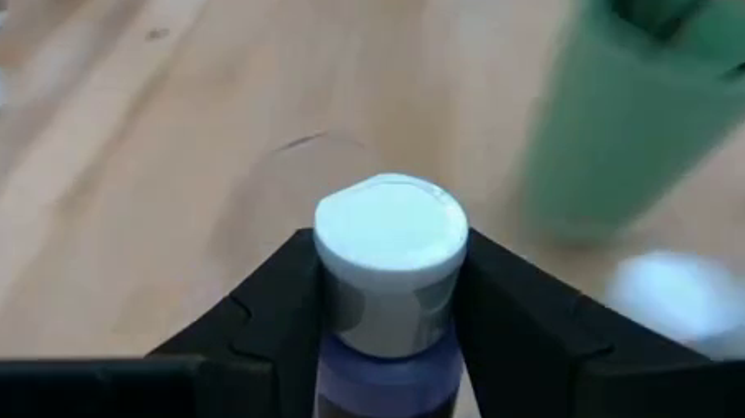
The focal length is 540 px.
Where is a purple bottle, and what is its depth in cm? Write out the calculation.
Location: (391, 221)
Opposite edges: (327, 313), (449, 314)
Apparent span = √((449 - 327)² + (314 - 313)²) = 122 px
Physical span ≈ 2.1 cm
Depth = focal length × physical span / apparent span = 540 × 2.1 / 122 = 9.3 cm
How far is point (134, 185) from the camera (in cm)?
29.0
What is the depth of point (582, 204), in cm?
25.2
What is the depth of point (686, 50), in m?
0.23
